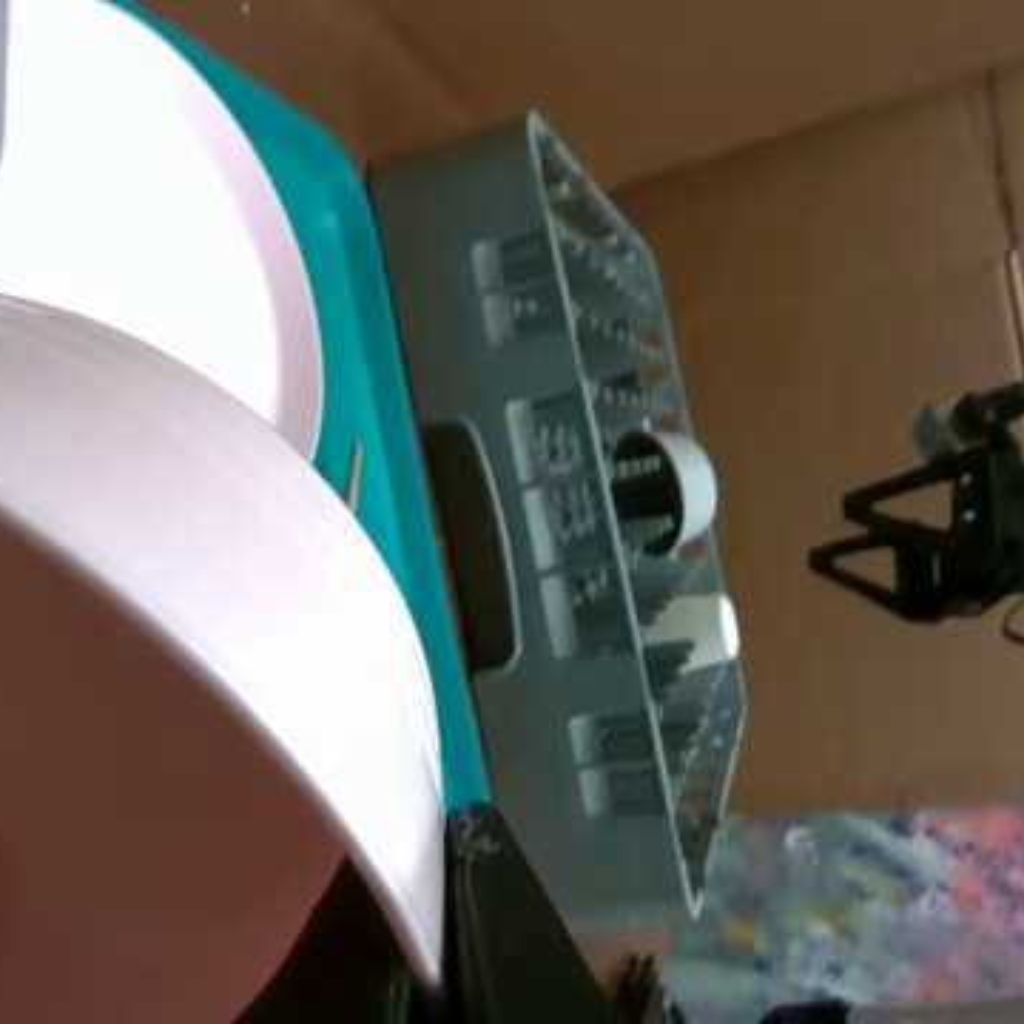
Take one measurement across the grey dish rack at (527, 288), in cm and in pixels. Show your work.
Real span ≈ 46.9 cm
Opposite edges: (494, 128), (654, 917)
Span in pixels = √((654 − 494)² + (917 − 128)²) = 805 px
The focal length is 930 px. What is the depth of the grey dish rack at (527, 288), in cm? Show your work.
Depth = focal length × real span ÷ span in pixels = 930 × 46.9 ÷ 805 = 54.2 cm
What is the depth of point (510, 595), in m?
0.551
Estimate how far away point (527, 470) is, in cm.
54.6
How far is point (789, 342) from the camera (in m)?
1.064
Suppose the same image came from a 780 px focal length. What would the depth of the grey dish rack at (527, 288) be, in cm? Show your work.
Depth = focal length × real span ÷ span in pixels = 780 × 46.9 ÷ 805 = 45.4 cm
